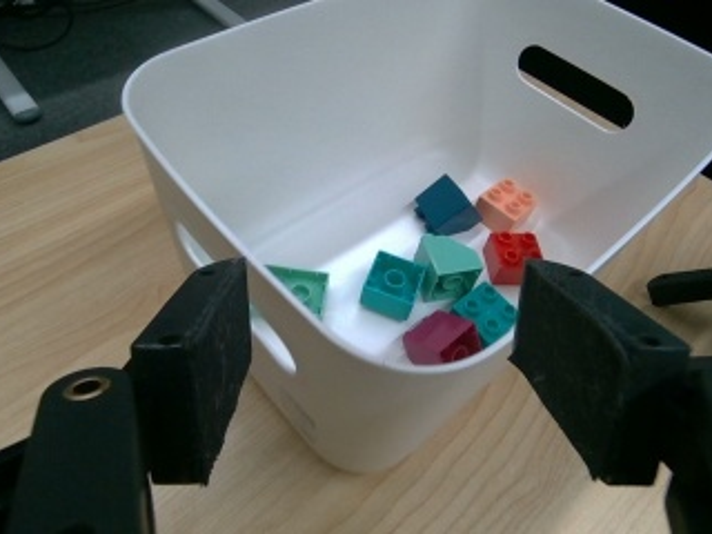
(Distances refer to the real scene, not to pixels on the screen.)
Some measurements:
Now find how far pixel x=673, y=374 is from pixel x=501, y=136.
About 12.7 inches
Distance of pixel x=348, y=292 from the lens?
About 12.3 inches
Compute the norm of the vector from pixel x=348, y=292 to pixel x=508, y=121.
About 6.8 inches
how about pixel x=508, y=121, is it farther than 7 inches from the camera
Yep
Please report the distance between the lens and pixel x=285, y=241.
About 12.9 inches
